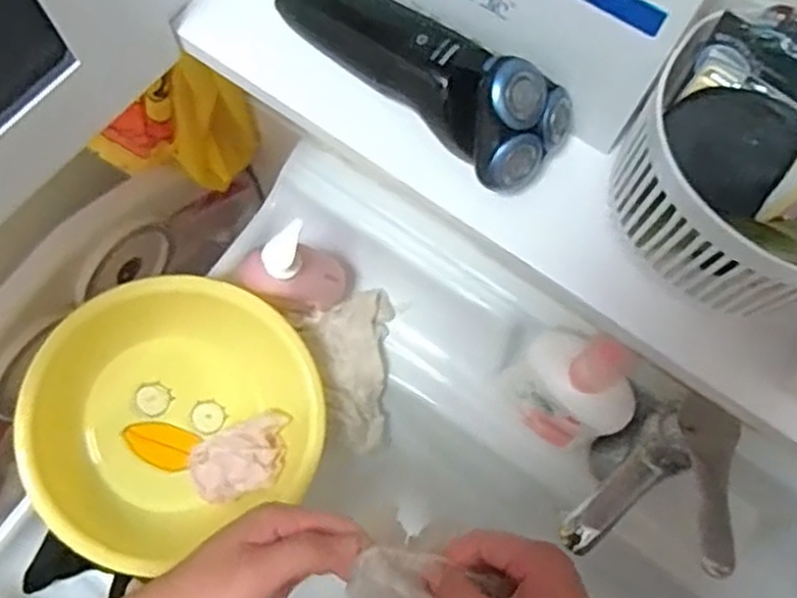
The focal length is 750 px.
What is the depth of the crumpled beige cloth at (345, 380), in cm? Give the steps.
Edges: (332, 306), (376, 446)
True size ≈ 13.8 cm
Size in pixels = √((376 − 332)² + (446 − 306)²) = 147 px
Distance = focal length × true size / size in pixels = 750 × 13.8 / 147 = 70.4 cm
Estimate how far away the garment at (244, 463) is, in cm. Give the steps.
Edges: (188, 462), (288, 422)
True size ≈ 9.2 cm
Size in pixels = √((288 − 188)² + (462 − 422)²) = 108 px
Distance = focal length × true size / size in pixels = 750 × 9.2 / 108 = 63.9 cm
